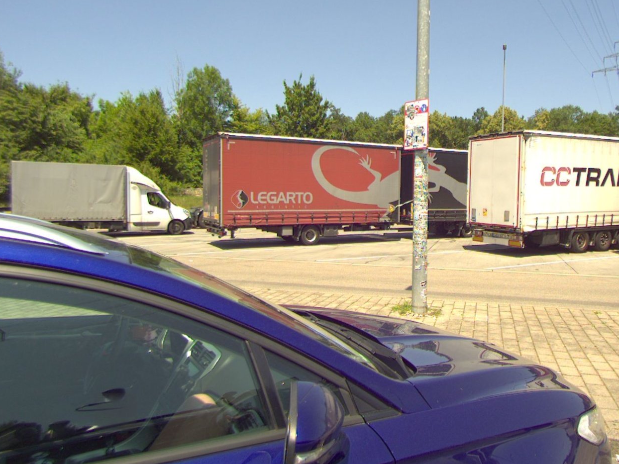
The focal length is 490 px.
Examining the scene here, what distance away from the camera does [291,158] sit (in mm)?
18692

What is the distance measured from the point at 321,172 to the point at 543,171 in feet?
26.8

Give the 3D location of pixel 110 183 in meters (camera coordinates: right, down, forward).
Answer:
(-8.82, -2.12, 22.80)

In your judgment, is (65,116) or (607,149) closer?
(607,149)

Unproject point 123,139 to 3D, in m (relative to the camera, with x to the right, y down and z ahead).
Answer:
(-13.87, -6.74, 38.19)

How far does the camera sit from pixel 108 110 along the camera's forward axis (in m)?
45.4

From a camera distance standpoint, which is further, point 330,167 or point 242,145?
point 330,167

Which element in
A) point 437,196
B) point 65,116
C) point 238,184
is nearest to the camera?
point 238,184

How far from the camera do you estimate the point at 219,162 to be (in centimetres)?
1760

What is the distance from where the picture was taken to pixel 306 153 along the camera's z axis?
62.2 feet

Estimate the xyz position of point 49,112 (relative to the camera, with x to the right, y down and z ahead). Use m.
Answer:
(-20.69, -9.25, 41.12)

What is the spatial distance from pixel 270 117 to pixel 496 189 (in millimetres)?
32429

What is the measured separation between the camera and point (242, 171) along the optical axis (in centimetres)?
1793

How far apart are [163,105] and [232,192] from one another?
32071 millimetres

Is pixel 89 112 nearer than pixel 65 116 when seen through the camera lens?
No

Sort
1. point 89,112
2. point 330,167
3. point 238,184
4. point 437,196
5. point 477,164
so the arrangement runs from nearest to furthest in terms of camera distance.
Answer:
point 477,164, point 238,184, point 330,167, point 437,196, point 89,112

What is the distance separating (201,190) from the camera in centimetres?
1982

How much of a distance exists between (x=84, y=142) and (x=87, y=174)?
19325 mm

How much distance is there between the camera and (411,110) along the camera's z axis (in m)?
6.38

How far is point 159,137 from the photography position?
38196mm

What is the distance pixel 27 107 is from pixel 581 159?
37172 millimetres

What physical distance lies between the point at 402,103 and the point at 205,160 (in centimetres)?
1333

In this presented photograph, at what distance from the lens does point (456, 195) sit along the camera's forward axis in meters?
22.3
